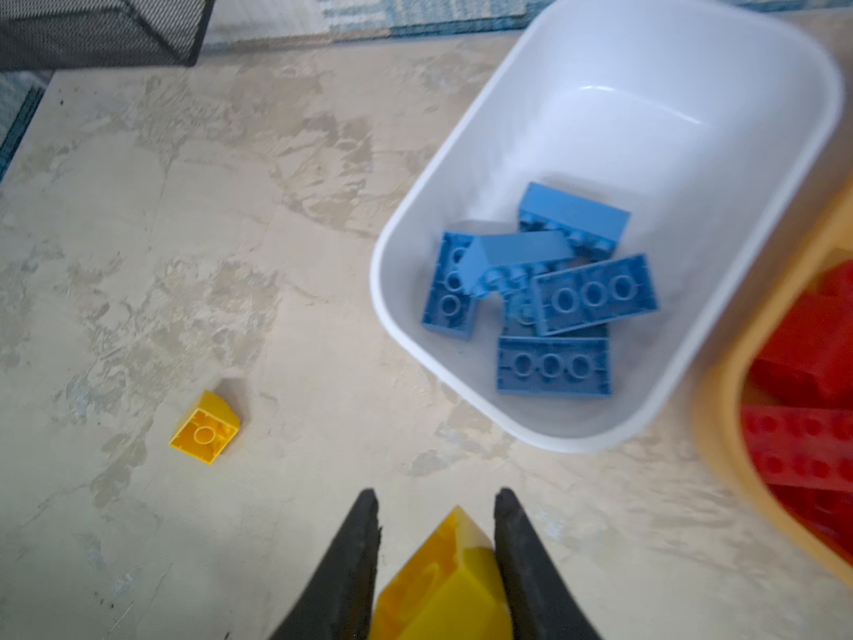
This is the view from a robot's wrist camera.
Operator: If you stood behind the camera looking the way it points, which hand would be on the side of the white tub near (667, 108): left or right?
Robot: right
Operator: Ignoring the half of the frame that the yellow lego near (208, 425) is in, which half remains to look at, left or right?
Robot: right
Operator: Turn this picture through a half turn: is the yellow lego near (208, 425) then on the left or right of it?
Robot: right
